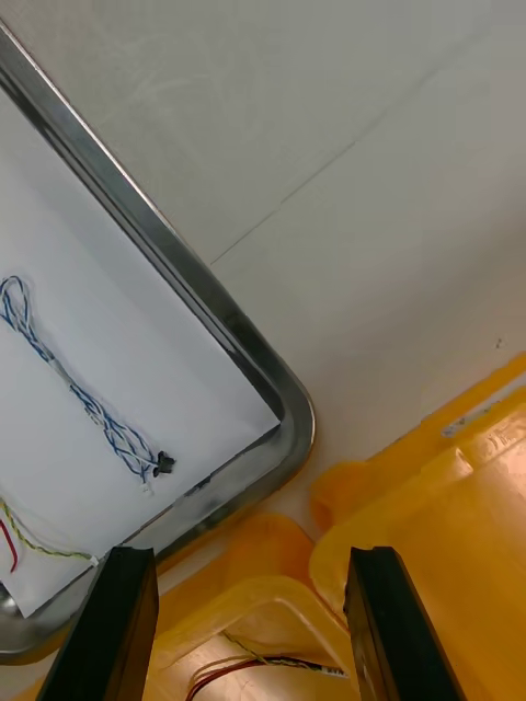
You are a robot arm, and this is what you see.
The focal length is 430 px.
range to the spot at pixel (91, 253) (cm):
23.8
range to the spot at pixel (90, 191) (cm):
23.1
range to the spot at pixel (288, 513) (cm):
26.7
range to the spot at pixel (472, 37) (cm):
21.7
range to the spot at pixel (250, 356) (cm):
22.4
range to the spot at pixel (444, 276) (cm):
24.0
